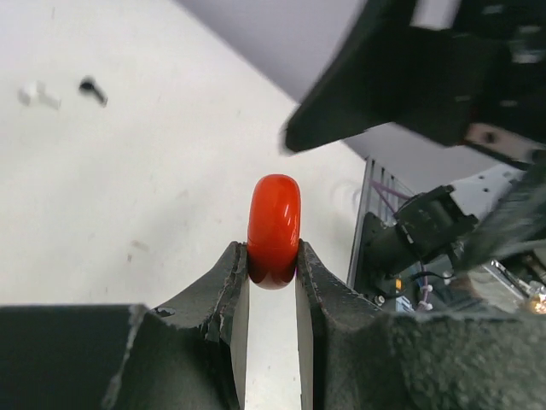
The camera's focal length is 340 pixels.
is pixel x=162, y=226 nearer to camera compared to the round red charging case at x=274, y=229 no
What's the depth to pixel x=104, y=30? 46.4 cm
Figure out whether pixel x=191, y=291 or pixel x=287, y=357 is nearer the camera. pixel x=191, y=291
Based on this photo, what's the distance between pixel x=229, y=33 and the round red charging case at x=274, y=229? 68.0 cm
